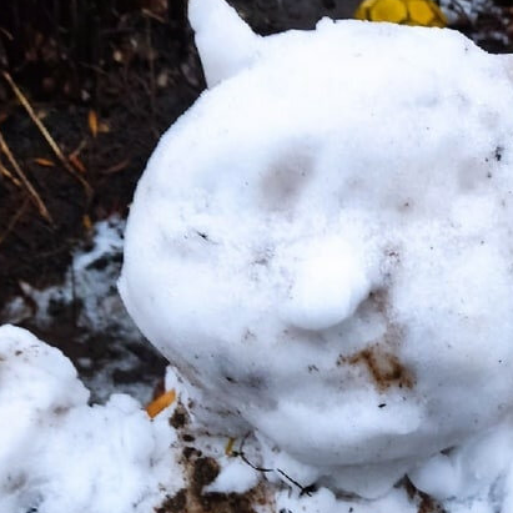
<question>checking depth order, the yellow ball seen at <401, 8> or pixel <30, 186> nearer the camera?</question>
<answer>Pixel <30, 186>.</answer>
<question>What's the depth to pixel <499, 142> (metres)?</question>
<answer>Approximately 1.486 metres.</answer>
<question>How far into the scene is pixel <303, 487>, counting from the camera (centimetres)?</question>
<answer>Approximately 165.2 centimetres.</answer>
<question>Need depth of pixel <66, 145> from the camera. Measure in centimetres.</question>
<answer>Approximately 244.2 centimetres.</answer>
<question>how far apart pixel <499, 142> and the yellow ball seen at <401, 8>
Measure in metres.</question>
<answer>Approximately 1.371 metres.</answer>
